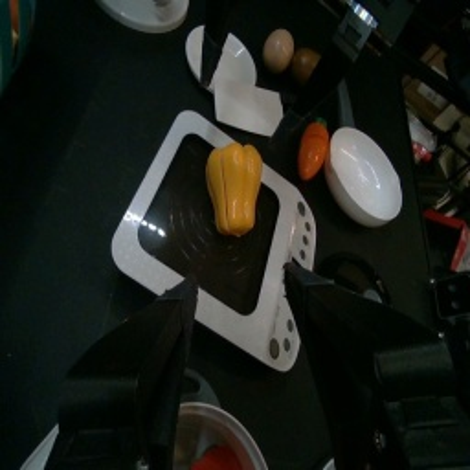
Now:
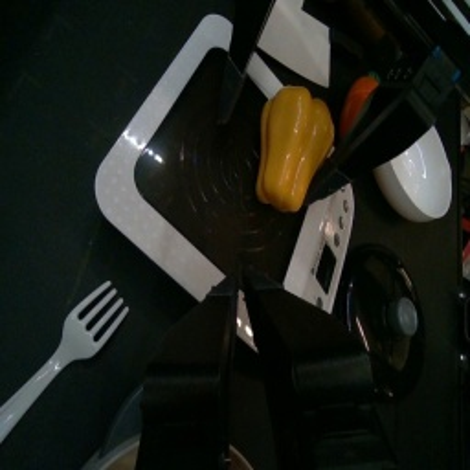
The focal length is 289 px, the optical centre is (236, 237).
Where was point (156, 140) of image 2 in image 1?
[152, 209]
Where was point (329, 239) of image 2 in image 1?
[296, 255]
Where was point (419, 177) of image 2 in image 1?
[373, 188]
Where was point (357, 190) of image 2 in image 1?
[318, 212]
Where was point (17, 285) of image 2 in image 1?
[61, 336]
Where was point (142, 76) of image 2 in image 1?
[137, 166]
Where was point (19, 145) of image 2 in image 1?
[54, 236]
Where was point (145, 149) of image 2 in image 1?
[144, 217]
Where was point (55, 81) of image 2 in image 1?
[76, 185]
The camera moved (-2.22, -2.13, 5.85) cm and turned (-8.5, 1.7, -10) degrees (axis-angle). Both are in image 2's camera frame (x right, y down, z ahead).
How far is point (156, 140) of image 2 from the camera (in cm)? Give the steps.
In image 1: (152, 209)
Lens distortion: small, but non-square pixels can throw off triangulation
Depth ≈ 18.2 cm
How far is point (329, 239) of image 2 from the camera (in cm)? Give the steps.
In image 1: (296, 255)
Lens distortion: small
Without the rotation = (296, 255) rotated by (8.5, -1.7, 10) degrees = (287, 222)
Parallax in x = 287 − 329 = -42 px
Pixels from centre = 287 − 236 = 51 px
Depth = (focal length × move right − pixels from centre × move ahead) / parallax = (289 × (-2.22) − 51 × 5.85) / (-42) = (-641.58 − 298.35) / (-42) = -939.93 / (-42) = 22.4 cm
